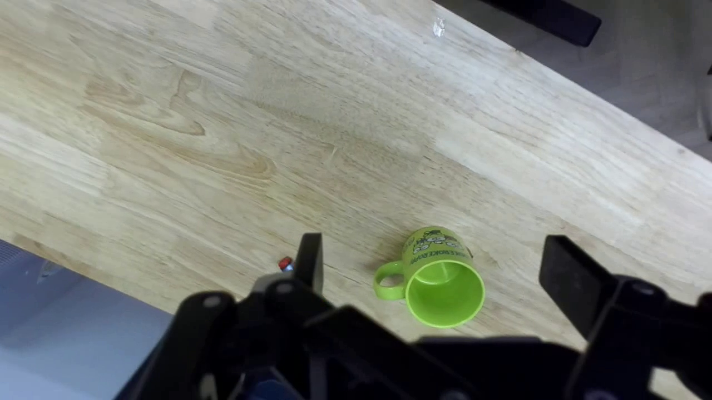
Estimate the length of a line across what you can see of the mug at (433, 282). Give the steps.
Actual size ≈ 11.0 cm
Edges: (401, 251), (471, 319)
Apparent size = √((471 − 401)² + (319 − 251)²) = 98 px
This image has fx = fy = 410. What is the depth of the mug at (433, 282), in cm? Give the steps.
Depth = focal length × actual size ÷ apparent size = 410 × 11.0 ÷ 98 = 46.0 cm
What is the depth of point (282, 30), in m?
0.45
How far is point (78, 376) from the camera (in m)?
0.88
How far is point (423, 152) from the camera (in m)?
0.49
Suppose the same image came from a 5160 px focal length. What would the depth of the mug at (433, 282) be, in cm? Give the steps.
Depth = focal length × actual size ÷ apparent size = 5160 × 11.0 ÷ 98 = 579.2 cm
